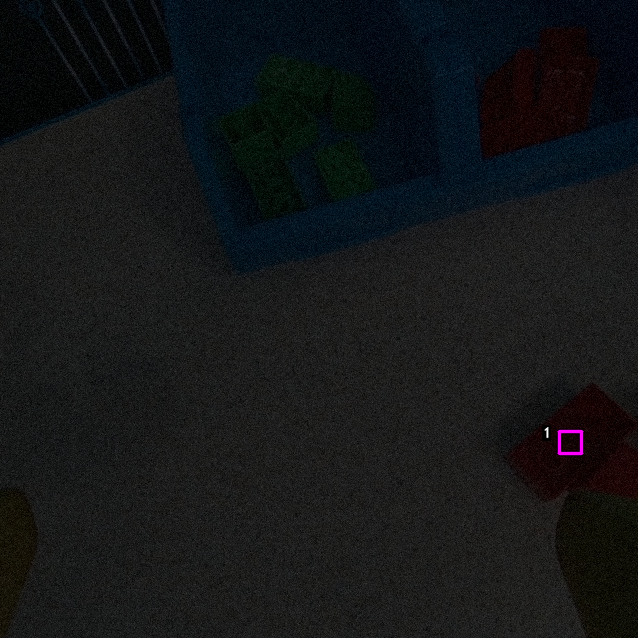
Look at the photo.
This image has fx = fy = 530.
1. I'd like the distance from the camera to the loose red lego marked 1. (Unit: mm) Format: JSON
{"value_mm": 289}
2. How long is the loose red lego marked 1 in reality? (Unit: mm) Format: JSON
{"value_mm": 67}
